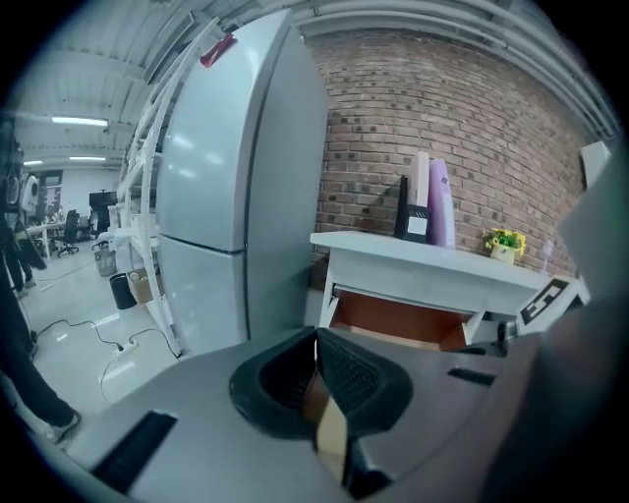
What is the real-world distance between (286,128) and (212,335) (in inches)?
27.85

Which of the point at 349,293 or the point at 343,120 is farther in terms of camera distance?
the point at 343,120

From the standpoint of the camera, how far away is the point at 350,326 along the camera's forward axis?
357 millimetres

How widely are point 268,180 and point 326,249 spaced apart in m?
0.573

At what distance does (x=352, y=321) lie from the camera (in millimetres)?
348

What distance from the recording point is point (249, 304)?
0.382 metres

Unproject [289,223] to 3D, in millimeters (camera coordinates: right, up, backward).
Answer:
(-87, 100, -521)

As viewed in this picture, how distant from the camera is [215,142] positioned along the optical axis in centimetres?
26.1

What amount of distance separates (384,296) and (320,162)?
71.9 cm

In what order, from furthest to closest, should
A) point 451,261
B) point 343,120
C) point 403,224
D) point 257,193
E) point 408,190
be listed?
point 343,120
point 408,190
point 403,224
point 257,193
point 451,261

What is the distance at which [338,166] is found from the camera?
2.522 feet

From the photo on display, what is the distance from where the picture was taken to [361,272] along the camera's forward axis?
0.263 metres

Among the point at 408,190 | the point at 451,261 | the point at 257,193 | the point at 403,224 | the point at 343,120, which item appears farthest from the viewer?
the point at 343,120

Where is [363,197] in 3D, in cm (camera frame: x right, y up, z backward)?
(26.6, 29.0, -75.5)

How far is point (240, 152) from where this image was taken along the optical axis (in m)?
0.251

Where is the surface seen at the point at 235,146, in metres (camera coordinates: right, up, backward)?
(-0.160, 0.214, -0.246)

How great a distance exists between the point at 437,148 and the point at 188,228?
1144mm

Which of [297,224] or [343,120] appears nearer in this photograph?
[297,224]

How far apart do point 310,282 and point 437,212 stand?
0.776 metres

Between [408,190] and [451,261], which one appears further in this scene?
[408,190]

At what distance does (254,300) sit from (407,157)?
954mm

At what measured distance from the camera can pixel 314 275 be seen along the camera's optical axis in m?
0.928

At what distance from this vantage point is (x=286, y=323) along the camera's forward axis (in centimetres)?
67.4
